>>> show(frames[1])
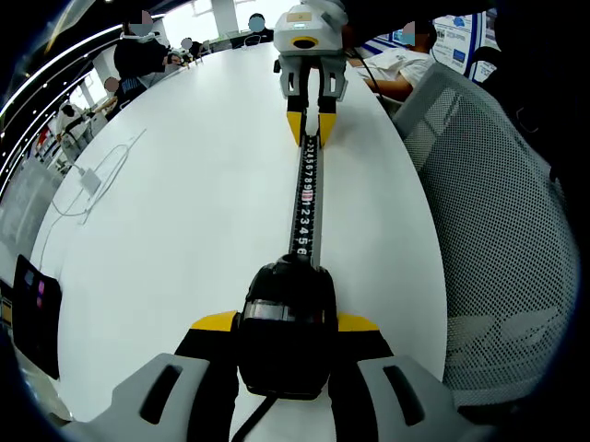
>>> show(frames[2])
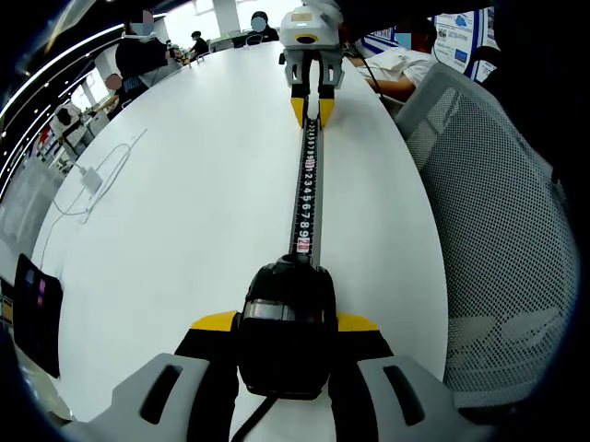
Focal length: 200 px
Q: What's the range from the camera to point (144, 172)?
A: Approx. 10.6 inches.
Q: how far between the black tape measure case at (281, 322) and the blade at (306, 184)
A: Approx. 6.4 inches.
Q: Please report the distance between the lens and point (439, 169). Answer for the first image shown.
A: Approx. 8.0 inches.
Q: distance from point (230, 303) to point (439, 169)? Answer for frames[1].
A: Approx. 11.7 inches.
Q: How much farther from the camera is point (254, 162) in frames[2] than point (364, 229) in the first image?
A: 2.3 inches.
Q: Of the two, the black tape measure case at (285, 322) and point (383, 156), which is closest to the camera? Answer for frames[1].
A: The black tape measure case at (285, 322).
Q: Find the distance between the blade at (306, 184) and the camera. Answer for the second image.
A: Approx. 8.3 inches.
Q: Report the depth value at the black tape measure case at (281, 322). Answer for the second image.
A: Approx. 3.0 inches.
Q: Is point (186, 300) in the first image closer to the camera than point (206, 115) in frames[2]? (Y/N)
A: Y.
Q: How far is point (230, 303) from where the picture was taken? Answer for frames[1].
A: Approx. 6.3 inches.
